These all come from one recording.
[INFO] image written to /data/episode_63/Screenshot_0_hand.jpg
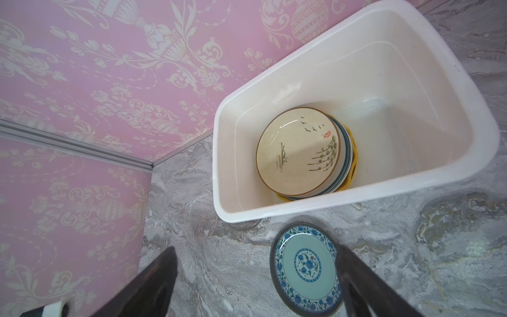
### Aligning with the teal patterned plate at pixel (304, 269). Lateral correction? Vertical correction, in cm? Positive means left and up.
(-10.2, -26.4)

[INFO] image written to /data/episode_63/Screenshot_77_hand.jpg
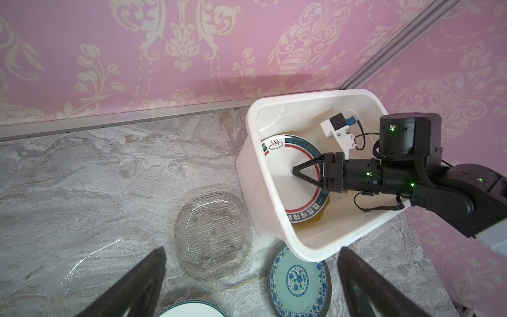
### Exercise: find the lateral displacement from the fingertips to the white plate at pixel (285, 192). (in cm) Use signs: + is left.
-8.2

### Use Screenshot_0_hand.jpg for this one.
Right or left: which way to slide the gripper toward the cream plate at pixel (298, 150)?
right

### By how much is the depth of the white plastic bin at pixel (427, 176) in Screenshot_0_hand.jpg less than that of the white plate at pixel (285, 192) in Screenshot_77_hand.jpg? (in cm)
25.1

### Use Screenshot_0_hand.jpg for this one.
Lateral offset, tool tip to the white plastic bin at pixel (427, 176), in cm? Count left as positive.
-15.6

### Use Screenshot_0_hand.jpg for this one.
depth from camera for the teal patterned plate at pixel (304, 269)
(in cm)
35.6

